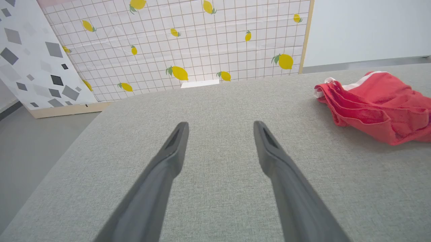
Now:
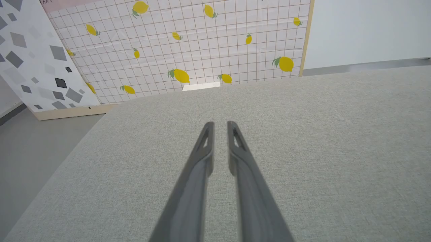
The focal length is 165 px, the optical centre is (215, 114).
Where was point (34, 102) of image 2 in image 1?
[30, 99]
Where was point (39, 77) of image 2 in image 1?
[34, 74]
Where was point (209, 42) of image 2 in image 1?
[208, 39]
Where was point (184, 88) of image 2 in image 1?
[183, 86]
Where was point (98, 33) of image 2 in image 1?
[94, 29]
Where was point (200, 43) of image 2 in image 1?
[199, 39]
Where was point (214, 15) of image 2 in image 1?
[213, 11]
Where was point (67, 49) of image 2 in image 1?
[63, 45]
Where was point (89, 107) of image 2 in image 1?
[85, 105]
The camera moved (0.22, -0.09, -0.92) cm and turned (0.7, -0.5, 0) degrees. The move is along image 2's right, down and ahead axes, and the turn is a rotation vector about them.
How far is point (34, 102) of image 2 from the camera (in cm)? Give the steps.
Match in image 1: (30, 99)
Lens distortion: too large to triangulate
Depth by eye ≈ 108.0 cm
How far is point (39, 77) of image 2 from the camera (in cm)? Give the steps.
Match in image 1: (34, 74)
Lens distortion: too large to triangulate
Depth by eye ≈ 95.8 cm
